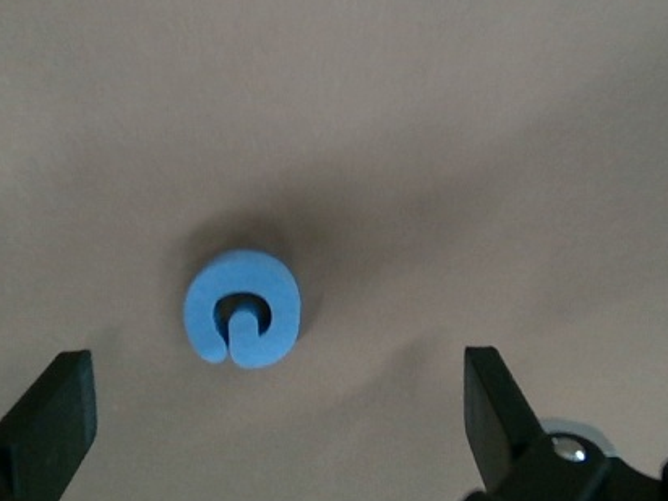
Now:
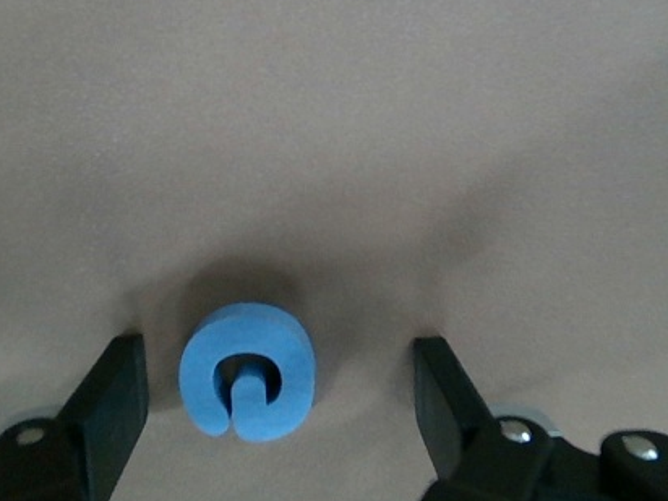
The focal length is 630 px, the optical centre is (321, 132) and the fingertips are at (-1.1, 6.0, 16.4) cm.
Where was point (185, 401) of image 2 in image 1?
[189, 334]
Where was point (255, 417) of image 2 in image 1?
[249, 347]
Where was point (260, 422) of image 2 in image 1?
[253, 351]
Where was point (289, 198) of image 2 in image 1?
[281, 161]
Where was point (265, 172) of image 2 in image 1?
[259, 138]
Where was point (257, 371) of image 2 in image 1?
[250, 308]
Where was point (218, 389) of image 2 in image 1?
[217, 323]
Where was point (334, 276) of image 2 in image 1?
[323, 227]
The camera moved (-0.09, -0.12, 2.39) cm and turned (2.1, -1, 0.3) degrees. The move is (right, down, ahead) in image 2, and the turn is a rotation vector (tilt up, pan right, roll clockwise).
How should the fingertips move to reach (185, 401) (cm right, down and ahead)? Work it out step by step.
Same point in image 1: (189, 334)
Lens distortion: small
Without the rotation = (189, 334) rotated by (-2.1, 1, -0.3) degrees = (200, 360)
Parallax in y = 360 - 401 = -41 px
Pixels from centre = 360 - 132 = 228 px
Depth = (focal length × move down - pixels from centre × move ahead) / parallax = (630 × (-0.12) - 228 × 2.39) / (-41) = (-75.6 - 544.92) / (-41) = -620.52 / (-41) = 15.1 cm
Right of the camera = (x - centre x) × depth / focal length = (185 - 321) × 15.1 / 630 = -3.3 cm
Down from the camera = (y - centre y) × depth / focal length = (401 - 132) × 15.1 / 630 = 6.4 cm
From the fingertips = (right, down, depth) - fingertips = (-3.3, 6.4, 15.1) - (-1.1, 6.0, 16.4) = (-2.2, 0.4, -1.3) cm
Between the fingers? maybe
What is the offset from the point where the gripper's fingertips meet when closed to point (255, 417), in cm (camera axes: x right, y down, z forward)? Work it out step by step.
Same point in image 1: (249, 347)
Lens distortion: small
Without the rotation = (249, 347) rotated by (-2.1, 1, -0.3) degrees = (260, 373)
Parallax in y = 373 - 417 = -44 px
Pixels from centre = 373 - 132 = 241 px
Depth = (focal length × move down - pixels from centre × move ahead) / parallax = (630 × (-0.12) - 241 × 2.39) / (-44) = (-75.6 - 575.99) / (-44) = -651.59 / (-44) = 14.8 cm
Right of the camera = (x - centre x) × depth / focal length = (255 - 321) × 14.8 / 630 = -1.6 cm
Down from the camera = (y - centre y) × depth / focal length = (417 - 132) × 14.8 / 630 = 6.7 cm
From the fingertips = (right, down, depth) - fingertips = (-1.6, 6.7, 14.8) - (-1.1, 6.0, 16.4) = (-0.5, 0.7, -1.6) cm
Between the fingers? yes
